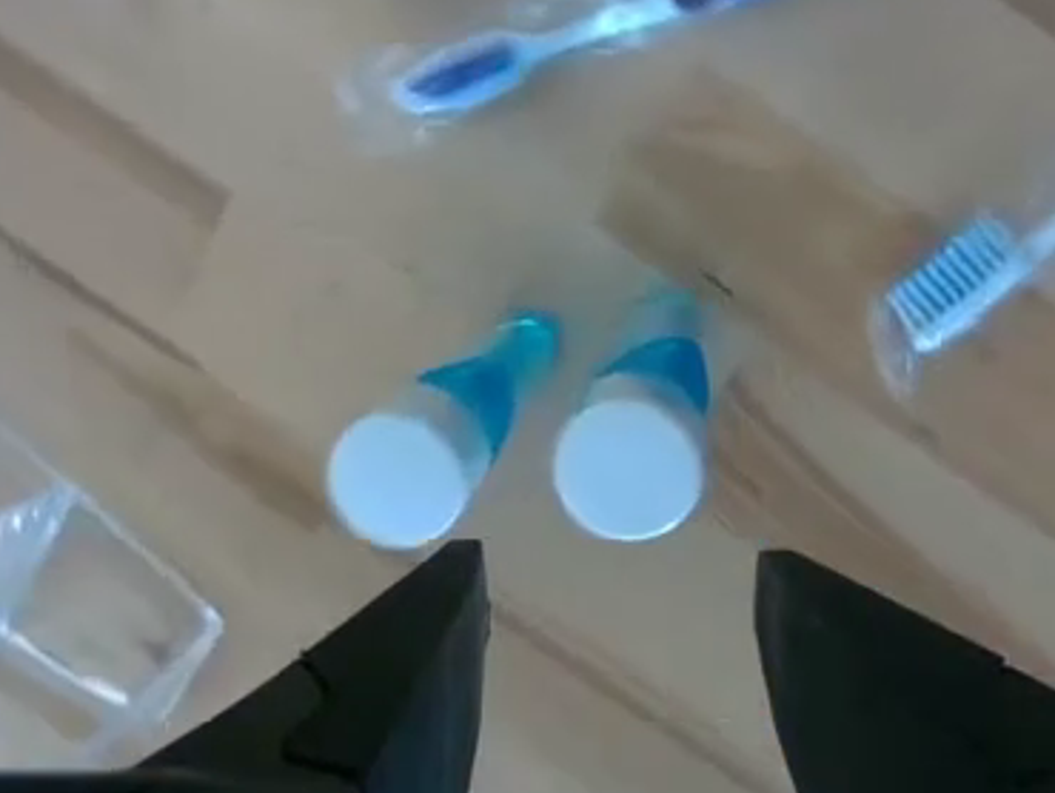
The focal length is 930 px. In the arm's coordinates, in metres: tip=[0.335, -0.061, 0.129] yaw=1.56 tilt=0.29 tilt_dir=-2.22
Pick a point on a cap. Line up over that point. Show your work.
Cap: pixel (412, 454)
Spot straight below the gripper: (658, 507)
Gap right in the picture ~ -0.039 m
Gap up in the picture ~ 0.008 m
Picture right, in the arm's axes = (cos(yaw), sin(yaw)) = (cos(1.56), sin(1.56)) = (0.011, 1.000)
Picture up, in the arm's axes = (-sin(yaw), cos(yaw)) = (-1.000, 0.011)
Move = gap right * picture right + gap up * picture up = -0.039 * (0.011, 1.000) + 0.008 * (-1.000, 0.011) = (-0.008, -0.039) m
Goal = tip + move = (0.335, -0.061) + (-0.008, -0.039) = (0.327, -0.100) m
Distance to move = sqrt((-0.008)**2 + (-0.039)**2) = 0.040 m
Already lined up (within 0.02 m)? 0.040 >= 0.02, so no
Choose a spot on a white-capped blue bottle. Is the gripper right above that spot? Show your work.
White-capped blue bottle: pixel (634, 432)
Spot straight below the gripper: (658, 507)
Gap right in the picture ~ -0.004 m
Gap up in the picture ~ 0.012 m
Picture right, in the arm's axes = (cos(yaw), sin(yaw)) = (cos(1.56), sin(1.56)) = (0.011, 1.000)
Picture up, in the arm's axes = (-sin(yaw), cos(yaw)) = (-1.000, 0.011)
Move = gap right * picture right + gap up * picture up = -0.004 * (0.011, 1.000) + 0.012 * (-1.000, 0.011) = (-0.012, -0.004) m
Goal = tip + move = (0.335, -0.061) + (-0.012, -0.004) = (0.323, -0.065) m
Distance to move = sqrt((-0.012)**2 + (-0.004)**2) = 0.013 m
Lined up (within 0.02 m)? 0.013 < 0.02, so yes
